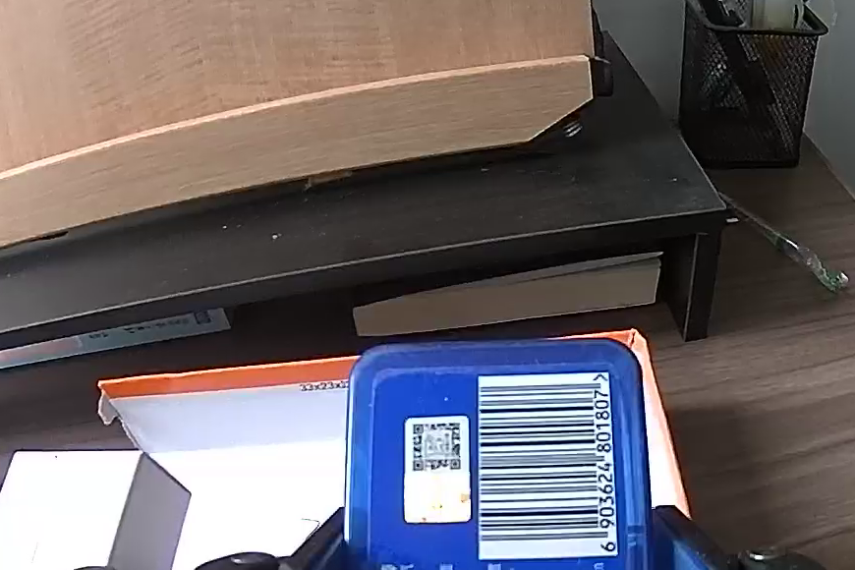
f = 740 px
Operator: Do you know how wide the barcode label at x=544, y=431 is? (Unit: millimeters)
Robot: About 23 millimeters.
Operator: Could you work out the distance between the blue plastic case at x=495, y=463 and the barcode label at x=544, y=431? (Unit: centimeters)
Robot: About 1.0 centimeters.
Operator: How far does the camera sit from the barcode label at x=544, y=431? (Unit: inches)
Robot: About 4.9 inches.
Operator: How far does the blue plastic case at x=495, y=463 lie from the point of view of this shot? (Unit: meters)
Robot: About 0.122 meters.
